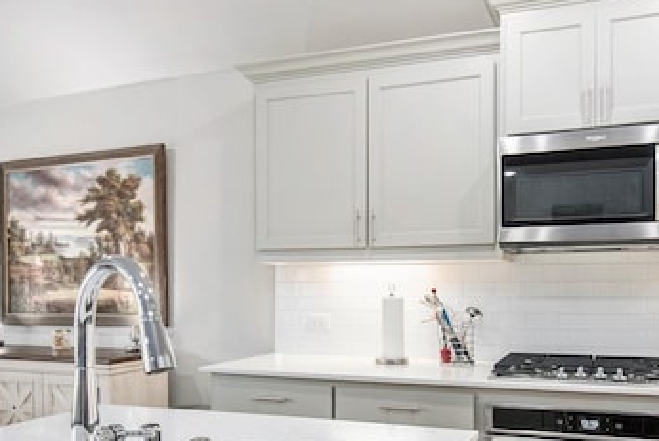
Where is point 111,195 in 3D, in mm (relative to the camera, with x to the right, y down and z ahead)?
(-1306, -133, 3839)

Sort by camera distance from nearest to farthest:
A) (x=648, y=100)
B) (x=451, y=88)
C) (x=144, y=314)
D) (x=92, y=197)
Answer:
(x=144, y=314) < (x=648, y=100) < (x=451, y=88) < (x=92, y=197)

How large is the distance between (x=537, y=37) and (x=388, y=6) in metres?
0.82

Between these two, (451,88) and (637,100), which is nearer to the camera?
(637,100)

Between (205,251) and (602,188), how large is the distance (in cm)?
223

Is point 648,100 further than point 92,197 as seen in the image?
No

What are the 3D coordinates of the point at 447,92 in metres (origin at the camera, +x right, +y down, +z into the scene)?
(0.53, -0.56, 2.62)

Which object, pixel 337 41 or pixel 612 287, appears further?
pixel 337 41

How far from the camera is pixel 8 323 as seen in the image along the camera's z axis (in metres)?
4.21

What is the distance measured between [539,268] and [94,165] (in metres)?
2.79

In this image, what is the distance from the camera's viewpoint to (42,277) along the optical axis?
4.10 metres

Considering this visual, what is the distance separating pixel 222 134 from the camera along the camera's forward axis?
3542 millimetres

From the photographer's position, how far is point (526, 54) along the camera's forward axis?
2.38 metres

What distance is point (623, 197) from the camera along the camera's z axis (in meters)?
2.17

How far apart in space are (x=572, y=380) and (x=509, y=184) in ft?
2.69

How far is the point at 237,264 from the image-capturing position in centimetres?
342

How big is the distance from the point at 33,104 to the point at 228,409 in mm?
2688

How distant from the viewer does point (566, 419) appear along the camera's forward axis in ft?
6.65

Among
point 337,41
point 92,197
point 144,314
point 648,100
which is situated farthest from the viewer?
point 92,197

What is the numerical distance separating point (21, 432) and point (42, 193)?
287 centimetres

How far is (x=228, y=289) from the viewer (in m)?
3.44

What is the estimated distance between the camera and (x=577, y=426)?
6.58 feet

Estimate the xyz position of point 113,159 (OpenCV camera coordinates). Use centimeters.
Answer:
(-129, -35, 386)
